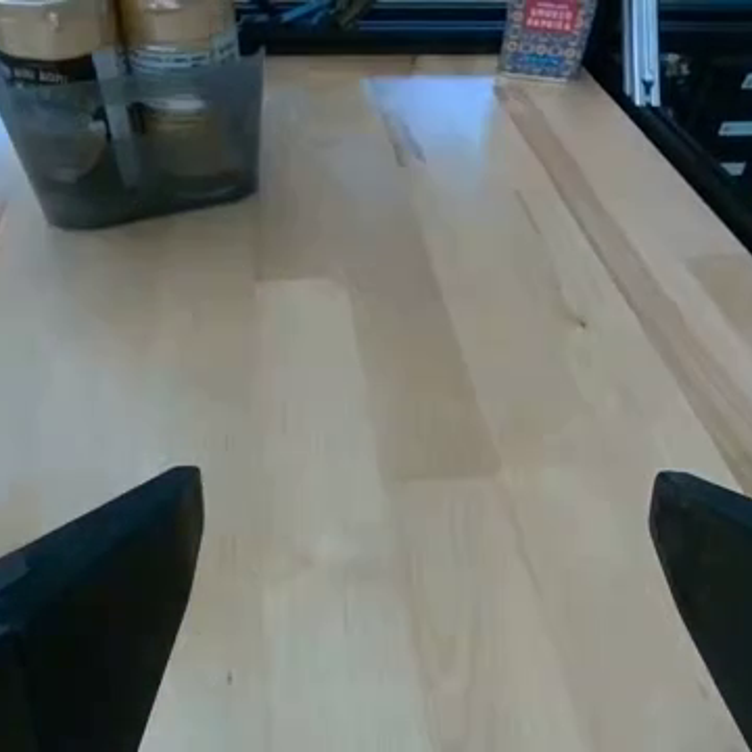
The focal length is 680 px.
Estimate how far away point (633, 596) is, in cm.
23.4
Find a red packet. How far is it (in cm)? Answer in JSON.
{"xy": [554, 44], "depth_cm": 52.8}
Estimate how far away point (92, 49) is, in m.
0.32
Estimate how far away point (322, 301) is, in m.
0.34
